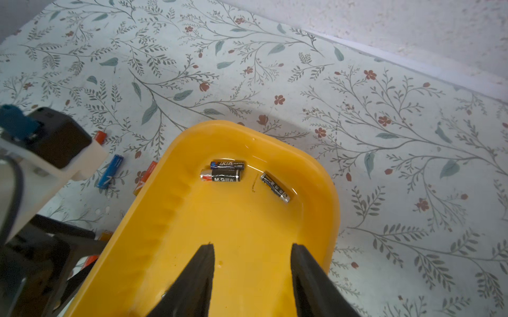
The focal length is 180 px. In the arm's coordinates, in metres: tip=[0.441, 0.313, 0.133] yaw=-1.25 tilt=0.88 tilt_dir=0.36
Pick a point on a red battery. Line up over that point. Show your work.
Red battery: at (101, 135)
Spot straight below the gripper: (257, 247)
Error right in the image ≈ -0.218 m
Error up in the image ≈ 0.130 m
Image right, in the arm's axes = (cos(yaw), sin(yaw)) = (cos(-1.25), sin(-1.25)) = (0.315, -0.949)
Image up, in the arm's axes = (-sin(yaw), cos(yaw)) = (0.949, 0.315)
Move = error right × image right + error up × image up = -0.218 × (0.315, -0.949) + 0.130 × (0.949, 0.315) = (0.055, 0.248) m
Target = tip + move = (0.441, 0.313) + (0.055, 0.248) = (0.496, 0.561) m
Distance to move = √(0.055² + 0.248²) = 0.254 m
Lined up before moving (within 0.02 m)? 0.254 ≥ 0.02, so no
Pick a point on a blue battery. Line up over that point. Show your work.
Blue battery: at (108, 175)
Spot straight below the gripper: (257, 247)
Error right in the image ≈ -0.190 m
Error up in the image ≈ 0.076 m
Image right, in the arm's axes = (cos(yaw), sin(yaw)) = (cos(-1.25), sin(-1.25)) = (0.315, -0.949)
Image up, in the arm's axes = (-sin(yaw), cos(yaw)) = (0.949, 0.315)
Move = error right × image right + error up × image up = -0.190 × (0.315, -0.949) + 0.076 × (0.949, 0.315) = (0.012, 0.204) m
Target = tip + move = (0.441, 0.313) + (0.012, 0.204) = (0.453, 0.517) m
Distance to move = √(0.012² + 0.204²) = 0.204 m
Lined up before moving (within 0.02 m)? 0.204 ≥ 0.02, so no
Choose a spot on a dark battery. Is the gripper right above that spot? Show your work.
Dark battery: at (230, 164)
Spot straight below the gripper: (257, 247)
Error right in the image ≈ -0.033 m
Error up in the image ≈ 0.088 m
Image right, in the arm's axes = (cos(yaw), sin(yaw)) = (cos(-1.25), sin(-1.25)) = (0.315, -0.949)
Image up, in the arm's axes = (-sin(yaw), cos(yaw)) = (0.949, 0.315)
Move = error right × image right + error up × image up = -0.033 × (0.315, -0.949) + 0.088 × (0.949, 0.315) = (0.073, 0.059) m
Target = tip + move = (0.441, 0.313) + (0.073, 0.059) = (0.514, 0.372) m
Distance to move = √(0.073² + 0.059²) = 0.094 m
Lined up (within 0.02 m)? 0.094 ≥ 0.02, so no
